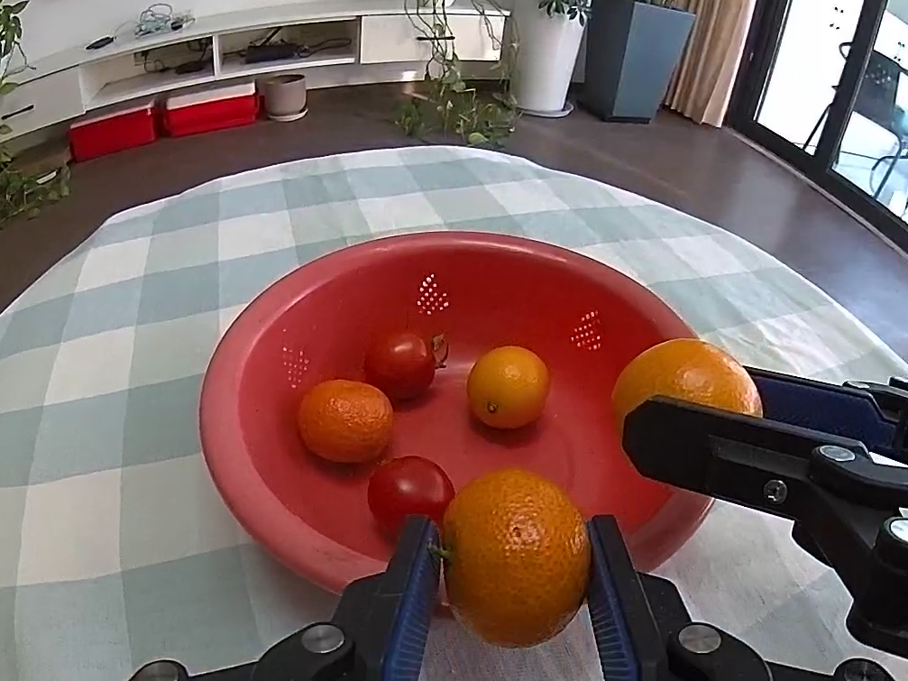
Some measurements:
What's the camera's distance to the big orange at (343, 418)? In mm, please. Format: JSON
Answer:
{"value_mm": 210}
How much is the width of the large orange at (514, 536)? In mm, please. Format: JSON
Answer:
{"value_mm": 29}
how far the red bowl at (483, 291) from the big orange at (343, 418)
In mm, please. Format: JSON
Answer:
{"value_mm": 102}
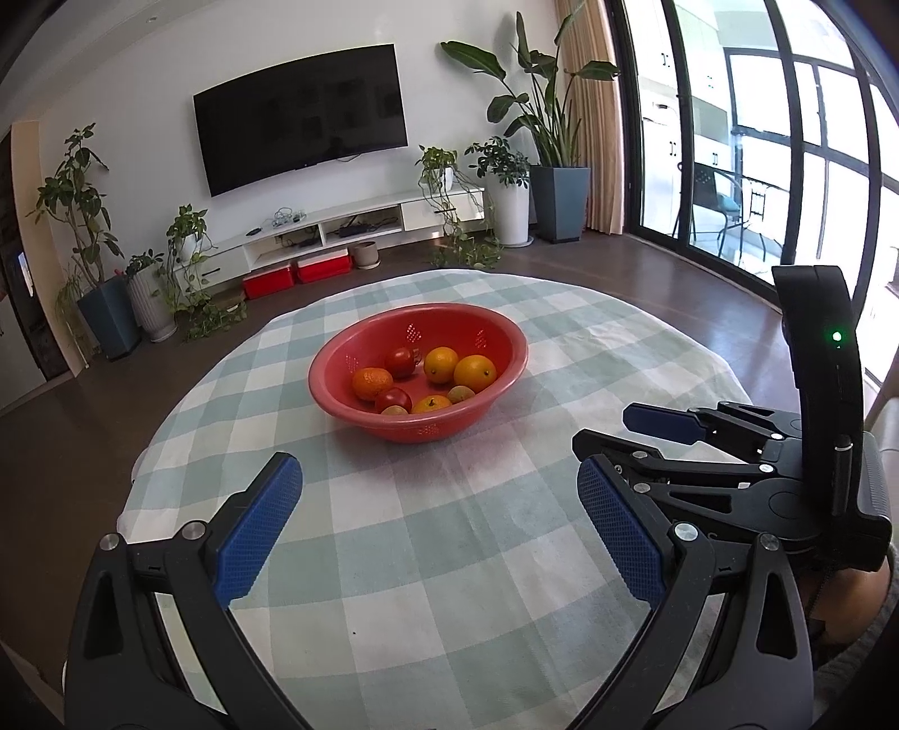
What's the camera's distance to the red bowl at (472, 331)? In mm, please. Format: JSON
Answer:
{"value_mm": 366}
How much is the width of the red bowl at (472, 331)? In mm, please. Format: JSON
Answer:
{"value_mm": 180}
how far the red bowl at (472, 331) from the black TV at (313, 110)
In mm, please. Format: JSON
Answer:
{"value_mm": 2121}
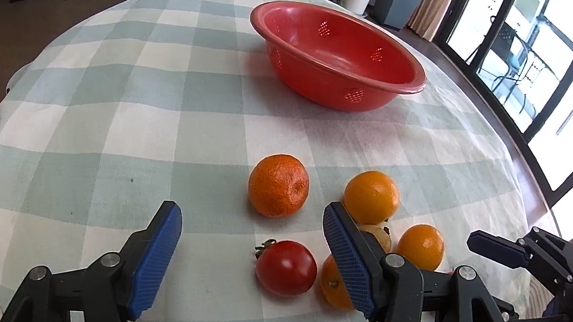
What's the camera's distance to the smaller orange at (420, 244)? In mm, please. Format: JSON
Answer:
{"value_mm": 140}
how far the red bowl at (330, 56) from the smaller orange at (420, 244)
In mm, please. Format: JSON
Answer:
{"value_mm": 263}
